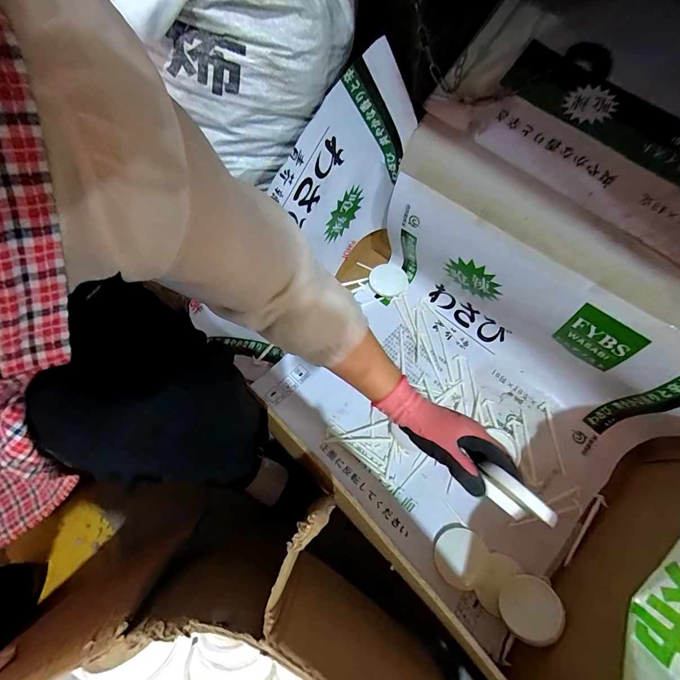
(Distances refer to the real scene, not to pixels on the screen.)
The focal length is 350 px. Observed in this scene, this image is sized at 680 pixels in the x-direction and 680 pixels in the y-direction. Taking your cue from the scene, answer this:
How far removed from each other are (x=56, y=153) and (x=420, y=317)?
663mm

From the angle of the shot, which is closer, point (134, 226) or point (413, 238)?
point (134, 226)

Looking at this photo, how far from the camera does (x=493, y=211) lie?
20.89 inches

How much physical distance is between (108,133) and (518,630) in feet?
2.239

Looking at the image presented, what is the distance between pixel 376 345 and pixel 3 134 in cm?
33.9

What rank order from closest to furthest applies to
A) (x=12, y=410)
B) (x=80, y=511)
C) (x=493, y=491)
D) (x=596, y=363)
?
(x=12, y=410), (x=493, y=491), (x=596, y=363), (x=80, y=511)

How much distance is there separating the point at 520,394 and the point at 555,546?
252 millimetres

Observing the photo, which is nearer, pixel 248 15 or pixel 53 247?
pixel 53 247

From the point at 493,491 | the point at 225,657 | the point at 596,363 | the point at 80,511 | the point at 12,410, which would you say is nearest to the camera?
the point at 12,410

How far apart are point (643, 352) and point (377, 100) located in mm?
504

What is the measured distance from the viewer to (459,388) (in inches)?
26.75

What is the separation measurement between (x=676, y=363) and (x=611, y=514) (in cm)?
27.6

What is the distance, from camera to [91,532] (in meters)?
0.620

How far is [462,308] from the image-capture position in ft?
2.363

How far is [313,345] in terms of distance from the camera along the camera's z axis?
1.331ft

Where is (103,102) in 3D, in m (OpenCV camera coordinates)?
(-0.106, -0.107, 0.158)

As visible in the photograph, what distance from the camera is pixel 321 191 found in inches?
22.01

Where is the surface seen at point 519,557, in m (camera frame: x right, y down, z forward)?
(0.281, 0.341, 0.549)

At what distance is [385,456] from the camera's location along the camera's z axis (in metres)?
0.632

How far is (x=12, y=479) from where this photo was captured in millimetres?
387

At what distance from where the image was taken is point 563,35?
0.545m

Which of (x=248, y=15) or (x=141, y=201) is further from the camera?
(x=248, y=15)

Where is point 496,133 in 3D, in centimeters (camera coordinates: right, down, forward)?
(23.0, -30.3, 51.3)
